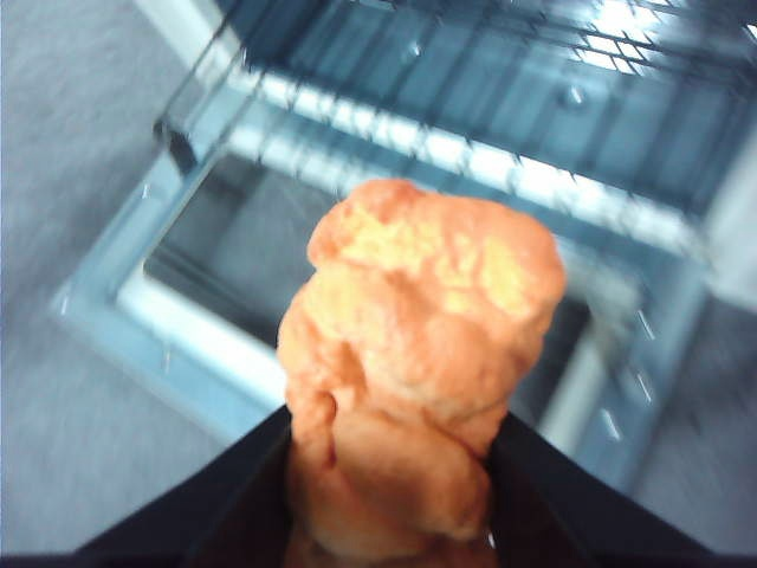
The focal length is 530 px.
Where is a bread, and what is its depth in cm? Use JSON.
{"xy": [420, 356], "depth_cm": 8.8}
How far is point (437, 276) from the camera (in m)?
0.10
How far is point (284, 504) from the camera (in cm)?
10.0
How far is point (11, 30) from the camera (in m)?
0.47
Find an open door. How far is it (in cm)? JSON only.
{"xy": [179, 343], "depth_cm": 31.4}
